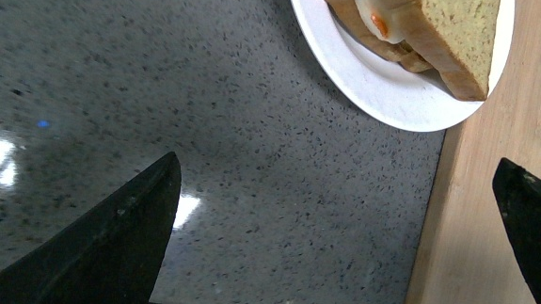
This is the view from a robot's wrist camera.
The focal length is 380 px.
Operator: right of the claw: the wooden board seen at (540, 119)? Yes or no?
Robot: yes
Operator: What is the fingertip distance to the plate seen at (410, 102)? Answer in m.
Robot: 0.147 m
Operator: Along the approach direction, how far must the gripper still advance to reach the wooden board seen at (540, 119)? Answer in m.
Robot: 0.196 m
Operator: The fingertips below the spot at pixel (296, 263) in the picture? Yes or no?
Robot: no
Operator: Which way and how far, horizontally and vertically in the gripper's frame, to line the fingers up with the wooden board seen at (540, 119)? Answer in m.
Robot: right by 0.201 m, then down by 0.111 m
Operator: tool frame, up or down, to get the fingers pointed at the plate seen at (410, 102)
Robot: down
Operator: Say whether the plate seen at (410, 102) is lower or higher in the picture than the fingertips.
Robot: higher
